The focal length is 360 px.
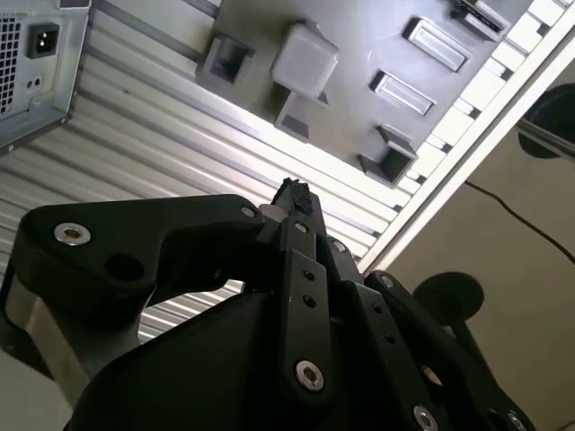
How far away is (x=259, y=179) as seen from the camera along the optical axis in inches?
14.62

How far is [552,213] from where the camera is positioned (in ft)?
4.296

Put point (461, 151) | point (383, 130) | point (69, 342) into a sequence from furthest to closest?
point (461, 151) → point (383, 130) → point (69, 342)

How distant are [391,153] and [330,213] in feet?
0.304

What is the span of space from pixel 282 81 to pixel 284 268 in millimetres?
124

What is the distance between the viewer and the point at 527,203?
1285mm

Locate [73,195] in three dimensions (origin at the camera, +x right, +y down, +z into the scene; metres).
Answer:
(-0.232, -0.021, 0.384)

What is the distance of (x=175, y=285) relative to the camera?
93mm

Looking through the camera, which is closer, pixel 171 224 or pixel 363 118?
pixel 171 224

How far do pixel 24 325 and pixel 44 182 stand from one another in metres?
0.371

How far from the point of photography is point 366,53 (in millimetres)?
298

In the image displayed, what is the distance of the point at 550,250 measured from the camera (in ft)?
4.624

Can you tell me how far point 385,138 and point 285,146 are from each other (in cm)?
9.8

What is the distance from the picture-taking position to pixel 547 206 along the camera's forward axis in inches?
50.97

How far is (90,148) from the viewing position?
355 mm

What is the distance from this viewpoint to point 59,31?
281mm

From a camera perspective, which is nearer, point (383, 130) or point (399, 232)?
point (383, 130)

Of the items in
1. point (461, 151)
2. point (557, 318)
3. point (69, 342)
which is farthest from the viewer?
point (557, 318)

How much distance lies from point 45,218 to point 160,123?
296mm

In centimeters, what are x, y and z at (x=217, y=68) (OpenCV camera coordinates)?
(-5.5, -11.8, 28.5)

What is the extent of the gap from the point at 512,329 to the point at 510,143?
0.981 m

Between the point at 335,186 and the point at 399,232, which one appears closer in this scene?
the point at 335,186

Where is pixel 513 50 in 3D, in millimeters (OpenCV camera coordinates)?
(195, -141, 302)
